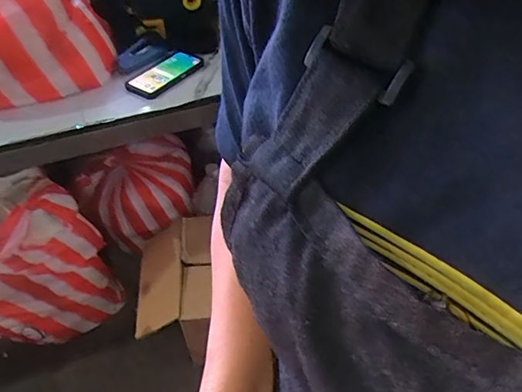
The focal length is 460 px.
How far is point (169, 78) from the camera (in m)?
0.929
